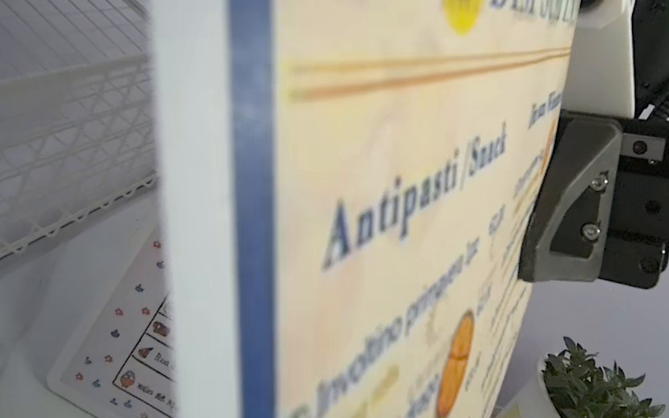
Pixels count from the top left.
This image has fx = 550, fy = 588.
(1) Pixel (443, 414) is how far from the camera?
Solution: approximately 12.2 cm
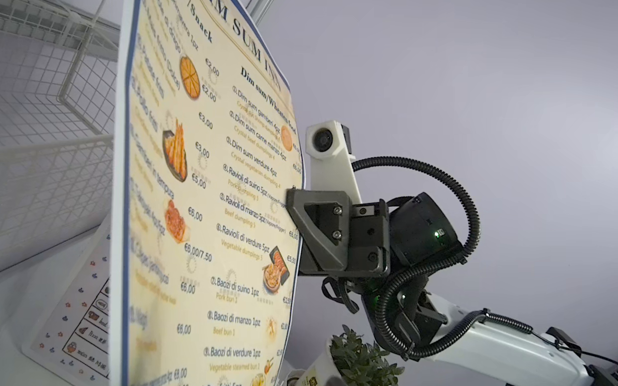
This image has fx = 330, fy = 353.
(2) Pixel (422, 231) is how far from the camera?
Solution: approximately 36.7 cm
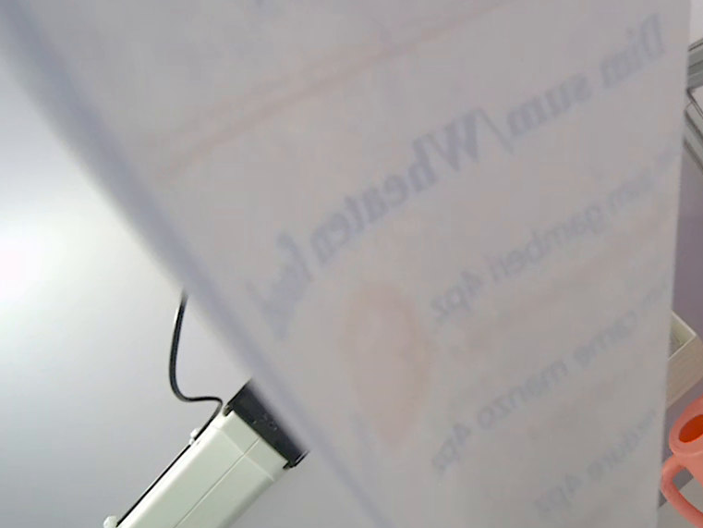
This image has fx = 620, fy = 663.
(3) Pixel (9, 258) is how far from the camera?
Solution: approximately 85.9 cm
